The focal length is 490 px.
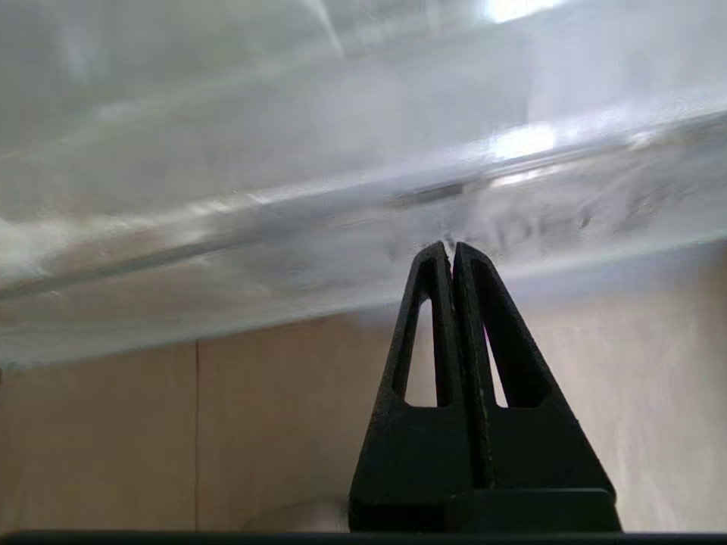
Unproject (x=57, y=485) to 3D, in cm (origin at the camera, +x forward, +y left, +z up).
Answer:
(124.7, 73.1, -51.3)

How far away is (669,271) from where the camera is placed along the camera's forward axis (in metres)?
0.872

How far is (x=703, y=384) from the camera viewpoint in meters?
0.818

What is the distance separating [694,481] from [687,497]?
31 millimetres

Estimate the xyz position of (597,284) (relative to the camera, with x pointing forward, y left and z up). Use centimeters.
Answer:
(91.4, -45.5, -2.2)

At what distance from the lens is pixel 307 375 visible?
1083mm

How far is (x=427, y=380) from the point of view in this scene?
926mm

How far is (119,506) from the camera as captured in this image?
1.174 m

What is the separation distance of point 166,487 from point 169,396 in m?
0.201

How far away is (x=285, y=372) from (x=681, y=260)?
84.1cm

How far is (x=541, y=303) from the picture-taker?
37.65 inches

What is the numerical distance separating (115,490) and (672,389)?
3.994ft

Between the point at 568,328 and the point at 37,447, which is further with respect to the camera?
the point at 37,447

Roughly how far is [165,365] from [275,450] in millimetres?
355

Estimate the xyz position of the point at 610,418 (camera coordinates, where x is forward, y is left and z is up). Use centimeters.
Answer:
(85.9, -45.3, -26.7)

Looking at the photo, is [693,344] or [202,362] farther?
[202,362]

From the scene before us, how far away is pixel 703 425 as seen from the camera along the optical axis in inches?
31.62

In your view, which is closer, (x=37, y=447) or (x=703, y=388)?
(x=703, y=388)

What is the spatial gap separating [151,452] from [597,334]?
3.332 feet

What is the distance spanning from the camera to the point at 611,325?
0.895 m

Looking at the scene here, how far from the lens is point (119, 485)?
1.186m
